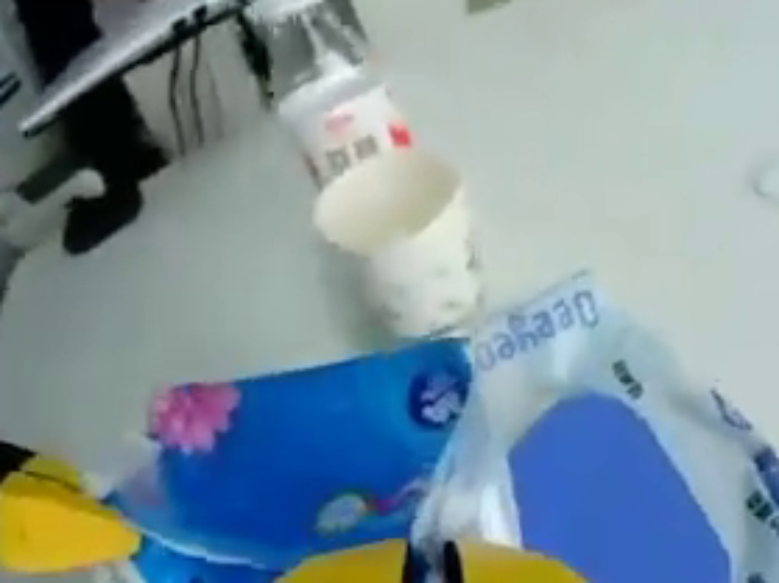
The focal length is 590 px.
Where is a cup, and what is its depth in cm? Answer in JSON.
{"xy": [395, 210], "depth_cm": 25.1}
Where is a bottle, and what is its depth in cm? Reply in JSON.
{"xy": [339, 110], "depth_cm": 26.5}
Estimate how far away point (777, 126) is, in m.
0.333
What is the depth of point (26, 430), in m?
0.345
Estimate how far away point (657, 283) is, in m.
0.276
